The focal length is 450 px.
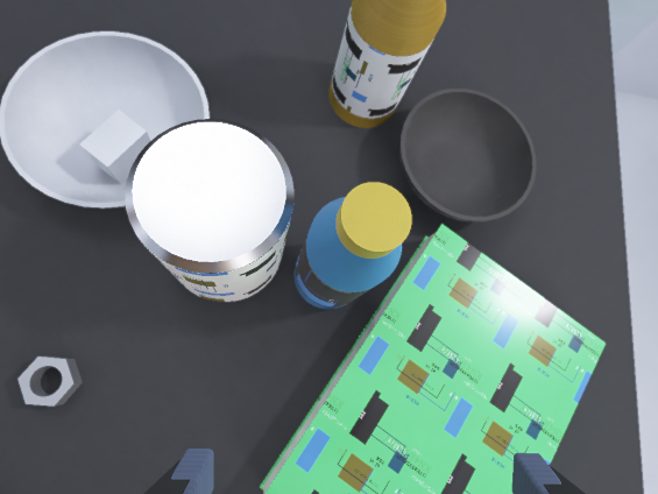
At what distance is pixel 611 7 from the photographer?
136.6 cm

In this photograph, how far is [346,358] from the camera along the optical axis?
0.301 m

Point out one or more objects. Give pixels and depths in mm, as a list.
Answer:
- block (115, 145): 278 mm
- book (437, 399): 274 mm
- bowl (467, 155): 349 mm
- bottle (352, 245): 186 mm
- nut (34, 381): 265 mm
- can (212, 206): 200 mm

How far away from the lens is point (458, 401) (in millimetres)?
275

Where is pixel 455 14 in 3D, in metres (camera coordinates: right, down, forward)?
(0.110, -0.200, 0.386)

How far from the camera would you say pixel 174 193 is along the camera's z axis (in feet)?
0.653

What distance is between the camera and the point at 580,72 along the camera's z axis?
39.1cm

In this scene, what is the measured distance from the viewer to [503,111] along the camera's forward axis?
1.090ft

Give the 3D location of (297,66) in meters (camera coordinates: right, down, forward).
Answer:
(-0.024, -0.139, 0.350)

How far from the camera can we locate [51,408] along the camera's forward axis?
270 millimetres

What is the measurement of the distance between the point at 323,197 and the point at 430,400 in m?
0.154

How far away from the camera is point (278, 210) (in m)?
0.204

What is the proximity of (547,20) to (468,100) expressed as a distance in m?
0.146
